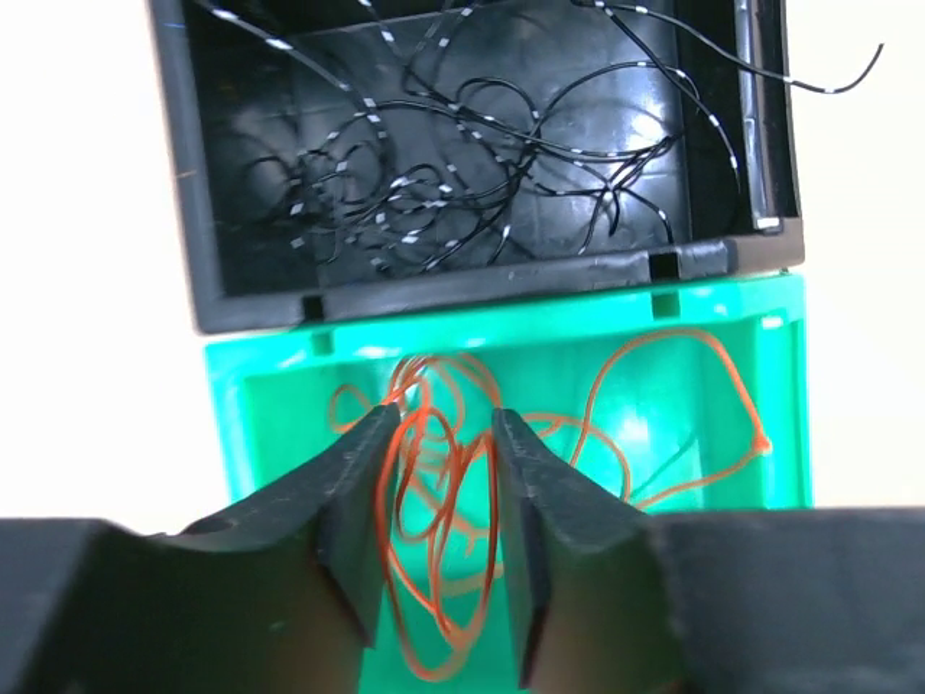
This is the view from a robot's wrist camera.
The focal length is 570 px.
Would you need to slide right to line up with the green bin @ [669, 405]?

Yes.

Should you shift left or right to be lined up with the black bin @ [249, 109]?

Left.

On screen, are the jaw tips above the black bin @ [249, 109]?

No.

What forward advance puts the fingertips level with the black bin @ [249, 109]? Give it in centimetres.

8.9 cm.

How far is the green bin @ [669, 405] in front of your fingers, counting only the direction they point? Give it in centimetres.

4.2 cm.

